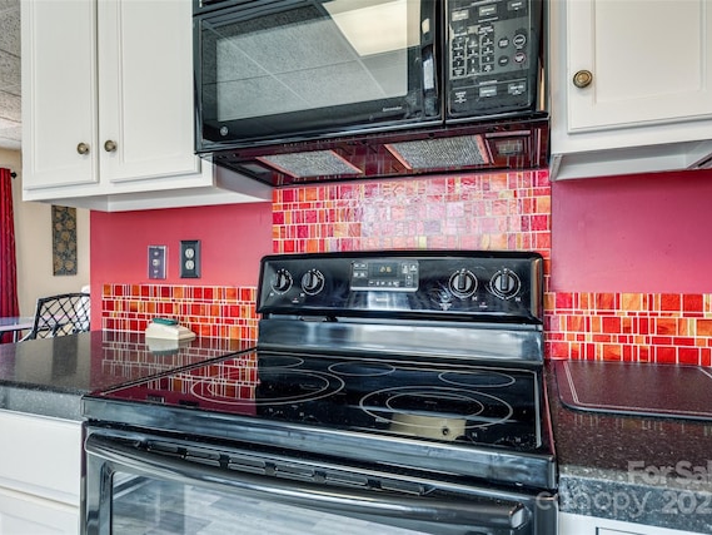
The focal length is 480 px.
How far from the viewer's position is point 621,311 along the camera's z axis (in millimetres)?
1176

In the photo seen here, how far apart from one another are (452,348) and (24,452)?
3.19 feet

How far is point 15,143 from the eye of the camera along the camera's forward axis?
4.66 metres

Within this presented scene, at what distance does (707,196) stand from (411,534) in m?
1.04

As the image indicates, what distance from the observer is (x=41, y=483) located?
0.98 metres

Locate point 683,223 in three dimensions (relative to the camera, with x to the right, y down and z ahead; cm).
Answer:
(79, -10, 114)

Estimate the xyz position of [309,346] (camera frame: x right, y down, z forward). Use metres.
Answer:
(-0.13, 0.22, 1.32)

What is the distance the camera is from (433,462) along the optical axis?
2.10 ft

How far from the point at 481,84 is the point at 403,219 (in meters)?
0.51

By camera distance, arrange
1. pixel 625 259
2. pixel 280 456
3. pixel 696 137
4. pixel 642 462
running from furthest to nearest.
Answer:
1. pixel 625 259
2. pixel 696 137
3. pixel 280 456
4. pixel 642 462

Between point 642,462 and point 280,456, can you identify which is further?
point 280,456

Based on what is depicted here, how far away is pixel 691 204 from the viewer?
1.13 meters

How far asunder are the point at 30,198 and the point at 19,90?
230 centimetres

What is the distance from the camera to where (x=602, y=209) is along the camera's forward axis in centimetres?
120

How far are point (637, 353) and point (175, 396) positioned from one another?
41.6 inches

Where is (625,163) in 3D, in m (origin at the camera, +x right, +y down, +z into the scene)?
(0.62, -0.24, 1.10)

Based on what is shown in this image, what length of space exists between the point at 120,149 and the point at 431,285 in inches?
37.1

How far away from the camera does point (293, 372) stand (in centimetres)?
109

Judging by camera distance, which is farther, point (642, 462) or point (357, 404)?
point (357, 404)

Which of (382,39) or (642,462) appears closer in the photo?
(642,462)

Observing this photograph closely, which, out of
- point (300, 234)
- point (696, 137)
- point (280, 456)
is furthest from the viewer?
point (300, 234)

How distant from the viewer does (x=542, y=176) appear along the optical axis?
1.23m

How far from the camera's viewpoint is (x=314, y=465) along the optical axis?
0.70 m
